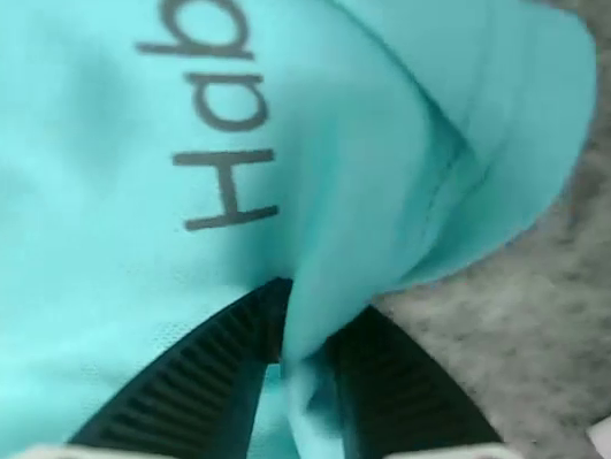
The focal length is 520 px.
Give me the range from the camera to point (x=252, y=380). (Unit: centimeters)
10.5
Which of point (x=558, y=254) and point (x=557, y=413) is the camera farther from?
point (x=557, y=413)
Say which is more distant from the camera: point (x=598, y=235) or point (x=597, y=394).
point (x=597, y=394)
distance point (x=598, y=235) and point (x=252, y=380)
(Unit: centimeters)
7.6
